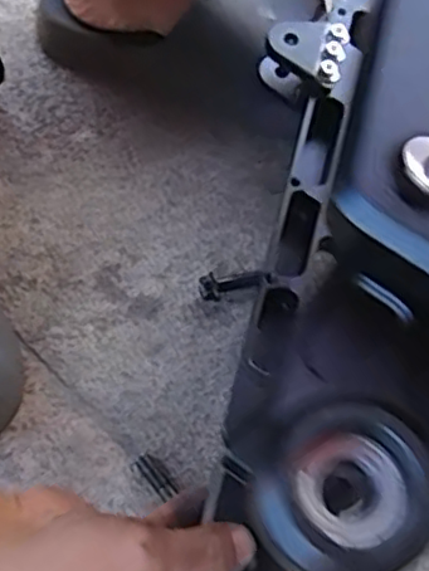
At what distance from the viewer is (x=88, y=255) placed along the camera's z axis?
505 millimetres

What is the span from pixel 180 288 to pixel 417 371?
308 millimetres

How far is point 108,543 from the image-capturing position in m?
0.284

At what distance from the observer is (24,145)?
1.813 feet

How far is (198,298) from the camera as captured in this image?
1.592 ft

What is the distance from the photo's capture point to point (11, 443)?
441 millimetres

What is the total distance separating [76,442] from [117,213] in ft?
0.533

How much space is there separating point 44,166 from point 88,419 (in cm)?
19.4

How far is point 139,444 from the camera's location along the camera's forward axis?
17.24 inches

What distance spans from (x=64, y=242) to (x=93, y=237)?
19 mm

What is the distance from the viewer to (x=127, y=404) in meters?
0.453

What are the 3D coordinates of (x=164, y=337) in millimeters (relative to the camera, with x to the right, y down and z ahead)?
(-31, 34, 475)

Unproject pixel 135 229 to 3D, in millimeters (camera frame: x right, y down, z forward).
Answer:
(-53, -36, 514)

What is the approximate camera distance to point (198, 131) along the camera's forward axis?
0.555 meters

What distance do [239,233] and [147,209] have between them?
0.215 feet

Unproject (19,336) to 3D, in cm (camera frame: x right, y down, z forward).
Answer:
(-12.1, 3.3, 47.5)

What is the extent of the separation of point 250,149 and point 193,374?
0.176 metres

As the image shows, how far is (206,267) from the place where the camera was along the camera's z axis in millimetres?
498
